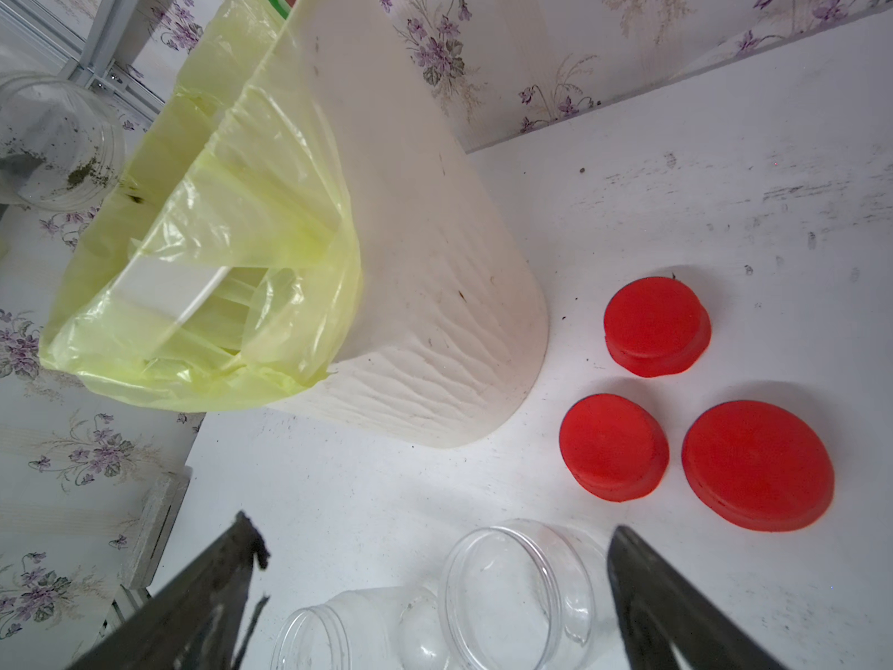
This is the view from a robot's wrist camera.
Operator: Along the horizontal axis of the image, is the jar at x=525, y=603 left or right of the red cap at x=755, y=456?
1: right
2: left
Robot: 2
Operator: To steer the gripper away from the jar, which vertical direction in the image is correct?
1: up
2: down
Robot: 1
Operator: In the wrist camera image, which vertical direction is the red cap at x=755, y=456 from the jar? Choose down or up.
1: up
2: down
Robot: 1
